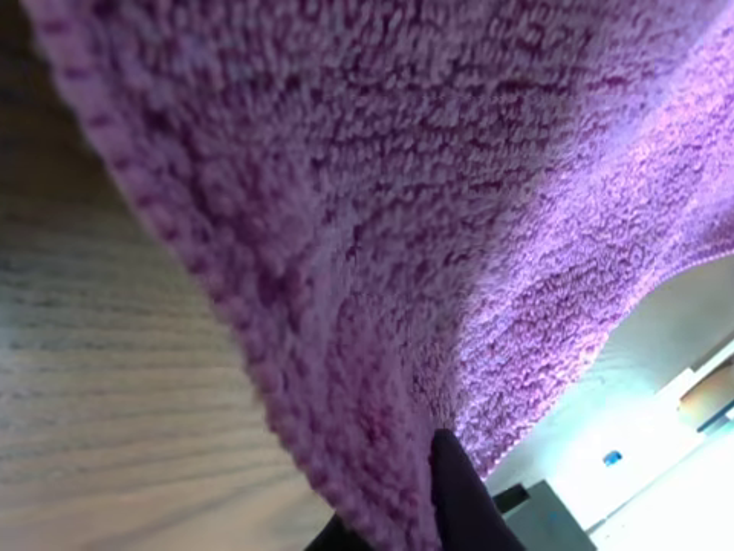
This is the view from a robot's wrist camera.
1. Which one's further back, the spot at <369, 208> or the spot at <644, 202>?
the spot at <644, 202>
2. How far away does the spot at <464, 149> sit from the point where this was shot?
8.0 centimeters
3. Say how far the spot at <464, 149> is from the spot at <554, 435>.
42.8 centimeters
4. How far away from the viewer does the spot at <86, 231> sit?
6.3 centimeters
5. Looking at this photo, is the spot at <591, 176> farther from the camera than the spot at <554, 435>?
no
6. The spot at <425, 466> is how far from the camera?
8.2 centimeters
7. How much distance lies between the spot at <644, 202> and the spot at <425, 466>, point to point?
9.9 centimeters
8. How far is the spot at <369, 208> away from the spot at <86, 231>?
3.8 centimeters
